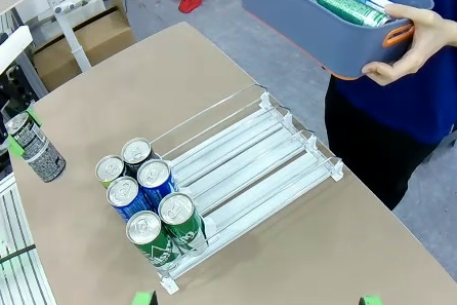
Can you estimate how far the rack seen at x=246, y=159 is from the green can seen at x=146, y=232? about 27.9 cm
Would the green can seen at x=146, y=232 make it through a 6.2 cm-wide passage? yes
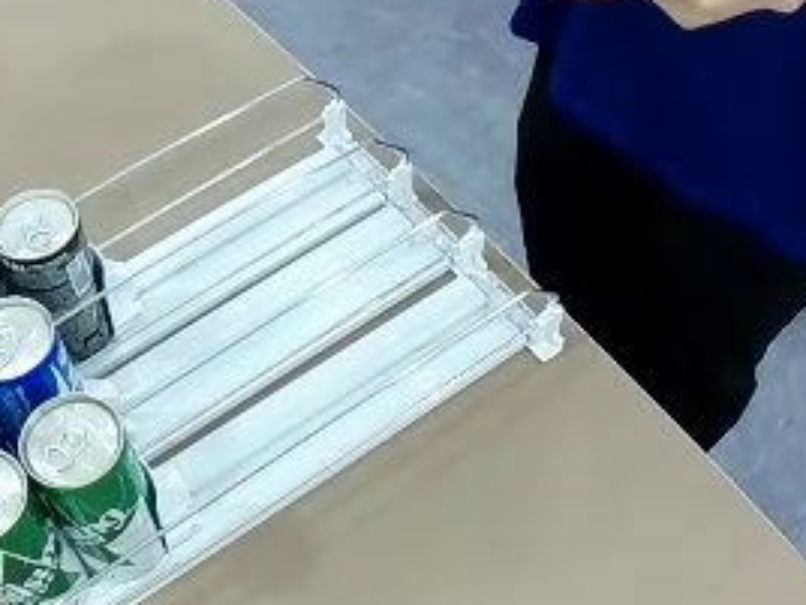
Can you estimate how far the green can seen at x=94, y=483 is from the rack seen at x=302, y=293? about 25.3 cm
